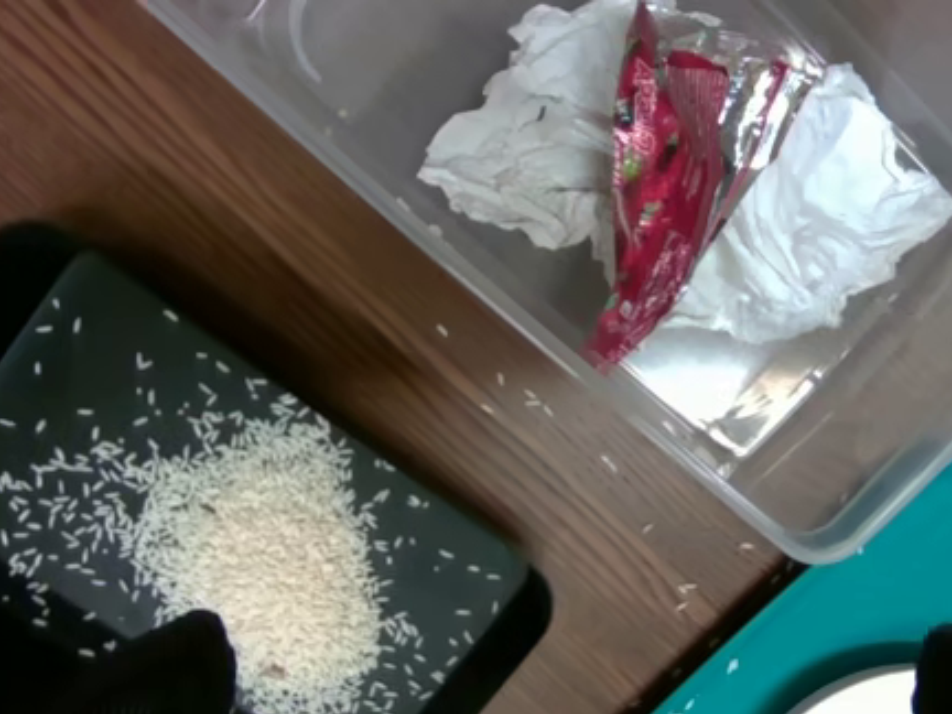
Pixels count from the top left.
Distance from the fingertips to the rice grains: 11 inches.
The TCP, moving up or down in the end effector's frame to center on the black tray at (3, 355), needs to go 2 inches down.
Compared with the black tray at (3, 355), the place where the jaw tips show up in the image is lower.
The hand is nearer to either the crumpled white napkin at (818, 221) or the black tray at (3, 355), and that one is the crumpled white napkin.
